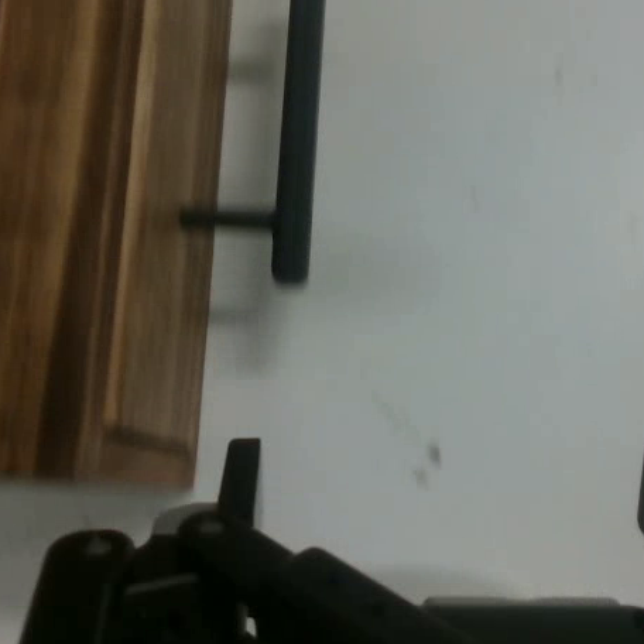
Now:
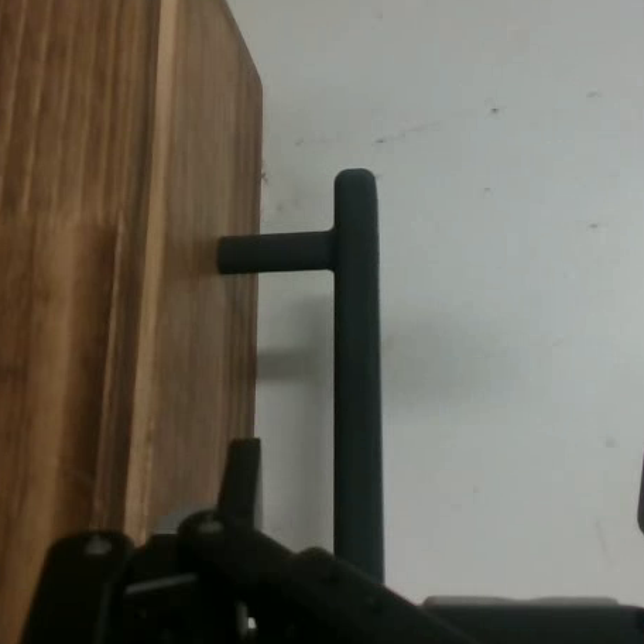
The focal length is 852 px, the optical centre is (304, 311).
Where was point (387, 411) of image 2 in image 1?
[327, 109]
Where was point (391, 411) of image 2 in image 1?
[330, 109]
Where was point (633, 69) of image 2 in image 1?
out of view
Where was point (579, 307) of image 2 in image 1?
[479, 35]
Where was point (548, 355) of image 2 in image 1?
[452, 70]
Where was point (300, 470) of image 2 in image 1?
[257, 152]
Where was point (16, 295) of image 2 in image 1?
out of view
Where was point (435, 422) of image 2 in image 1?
[362, 118]
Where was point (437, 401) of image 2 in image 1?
[365, 103]
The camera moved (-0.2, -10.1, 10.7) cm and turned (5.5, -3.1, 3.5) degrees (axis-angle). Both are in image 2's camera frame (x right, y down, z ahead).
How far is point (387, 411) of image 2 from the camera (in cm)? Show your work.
Match in image 1: (327, 109)
Lens distortion: small
Without the rotation = (327, 109) rotated by (-5.5, 3.1, -3.5) degrees = (363, 191)
Disparity in y = 191 − 411 = -220 px
Pixels from centre = 191 − 311 = -120 px
Depth = (focal length × move down − pixels from centre × move ahead) / disparity = (852 × (-10.1) − (-120) × 10.7) / (-220) = (-8605.2 − (-1284)) / (-220) = -7321.2 / (-220) = 33.3 cm
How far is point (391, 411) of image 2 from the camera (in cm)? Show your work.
Match in image 1: (330, 109)
Lens distortion: small
Without the rotation = (330, 109) rotated by (-5.5, 3.1, -3.5) degrees = (366, 191)
Disparity in y = 191 − 411 = -220 px
Pixels from centre = 191 − 311 = -120 px
Depth = (focal length × move down − pixels from centre × move ahead) / disparity = (852 × (-10.1) − (-120) × 10.7) / (-220) = (-8605.2 − (-1284)) / (-220) = -7321.2 / (-220) = 33.3 cm
